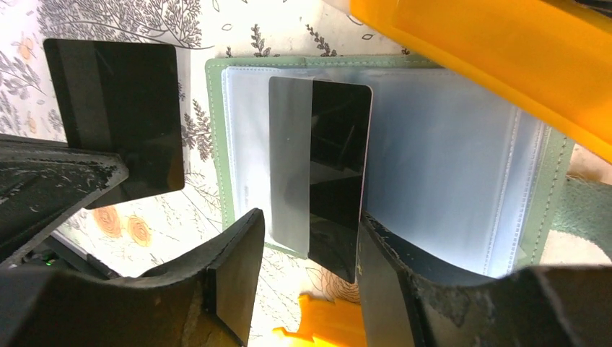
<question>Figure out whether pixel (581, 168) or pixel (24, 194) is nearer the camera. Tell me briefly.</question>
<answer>Pixel (581, 168), it seems.</answer>
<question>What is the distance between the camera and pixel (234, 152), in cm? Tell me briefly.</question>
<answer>17.7 cm, roughly.</answer>
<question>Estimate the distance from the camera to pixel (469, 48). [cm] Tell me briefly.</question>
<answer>8.3 cm from the camera.</answer>
